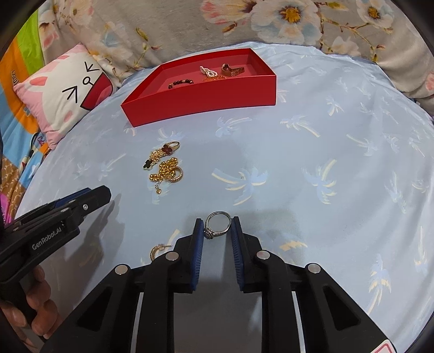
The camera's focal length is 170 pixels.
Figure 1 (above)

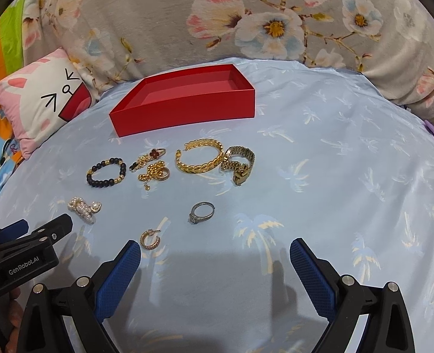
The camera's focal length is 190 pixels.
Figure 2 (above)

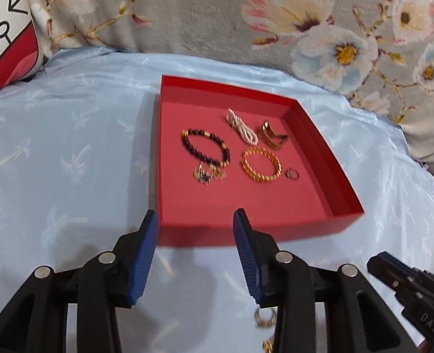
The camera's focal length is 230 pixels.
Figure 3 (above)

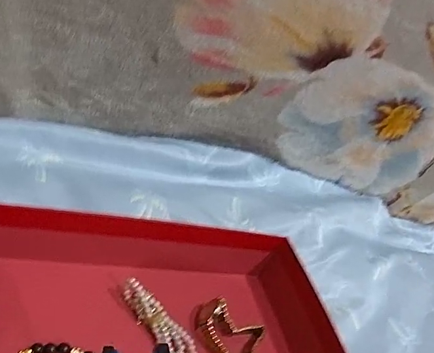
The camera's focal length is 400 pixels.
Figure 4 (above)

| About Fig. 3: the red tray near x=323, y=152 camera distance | 12.4 inches |
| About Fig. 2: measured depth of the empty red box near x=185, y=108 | 10.8 inches |
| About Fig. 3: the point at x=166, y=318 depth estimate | 6.1 inches |
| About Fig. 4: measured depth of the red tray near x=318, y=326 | 10.8 inches |
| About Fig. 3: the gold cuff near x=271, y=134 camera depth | 13.9 inches |
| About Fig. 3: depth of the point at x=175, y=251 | 7.8 inches |
